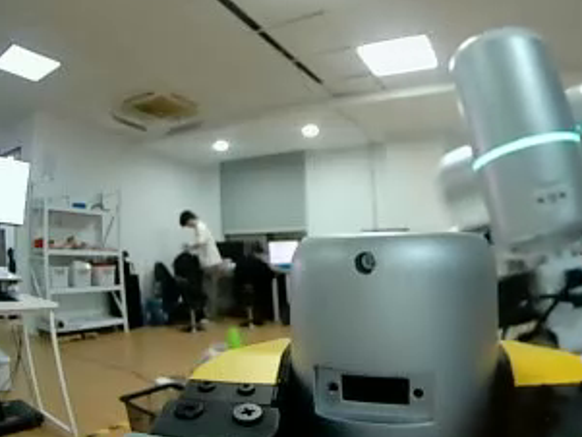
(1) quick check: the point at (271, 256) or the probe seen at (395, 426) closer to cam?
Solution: probe seen at (395, 426)
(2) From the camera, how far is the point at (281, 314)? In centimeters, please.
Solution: 536.6
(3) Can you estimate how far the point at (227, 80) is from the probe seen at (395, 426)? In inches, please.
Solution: 158.6
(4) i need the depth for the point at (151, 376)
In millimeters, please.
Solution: 3096
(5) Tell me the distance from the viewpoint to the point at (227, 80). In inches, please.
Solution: 149.9
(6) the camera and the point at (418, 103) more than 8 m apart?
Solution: no
